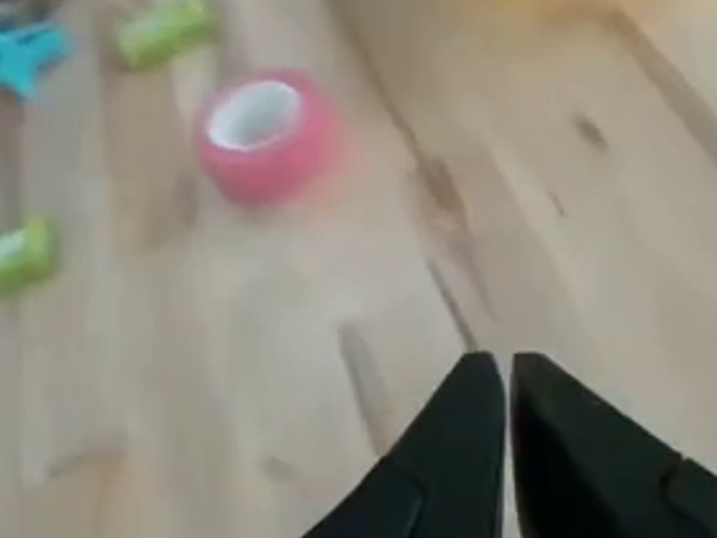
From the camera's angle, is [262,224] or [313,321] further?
[262,224]

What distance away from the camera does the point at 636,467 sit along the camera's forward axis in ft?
0.23

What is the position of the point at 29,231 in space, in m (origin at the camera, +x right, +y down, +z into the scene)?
(-0.148, -0.017, 0.395)

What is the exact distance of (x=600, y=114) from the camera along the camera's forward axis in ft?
1.14

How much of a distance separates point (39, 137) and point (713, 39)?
1.128ft

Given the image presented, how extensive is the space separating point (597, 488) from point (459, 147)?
30.3 centimetres

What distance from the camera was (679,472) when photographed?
0.231 feet

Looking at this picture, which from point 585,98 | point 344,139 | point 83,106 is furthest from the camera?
point 83,106

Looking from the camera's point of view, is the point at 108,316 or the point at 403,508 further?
the point at 108,316

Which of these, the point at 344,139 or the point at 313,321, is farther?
the point at 344,139

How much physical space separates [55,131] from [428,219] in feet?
0.75

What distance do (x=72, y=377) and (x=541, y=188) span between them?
205 mm

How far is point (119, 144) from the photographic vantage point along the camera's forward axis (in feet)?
1.43

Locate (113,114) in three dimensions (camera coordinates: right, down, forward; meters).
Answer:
(-0.128, -0.082, 0.454)

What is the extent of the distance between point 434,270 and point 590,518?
25.7 cm

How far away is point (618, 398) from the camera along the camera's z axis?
0.27 meters

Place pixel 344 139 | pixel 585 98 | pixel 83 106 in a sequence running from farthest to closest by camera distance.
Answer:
pixel 83 106 > pixel 344 139 > pixel 585 98

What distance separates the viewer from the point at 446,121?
0.37 meters

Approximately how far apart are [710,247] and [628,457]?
0.801 ft

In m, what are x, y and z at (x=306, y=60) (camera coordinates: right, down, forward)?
(-0.026, -0.107, 0.432)

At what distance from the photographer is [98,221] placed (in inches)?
15.97

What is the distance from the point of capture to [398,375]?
30.3cm

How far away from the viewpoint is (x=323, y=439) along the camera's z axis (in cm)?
29.8
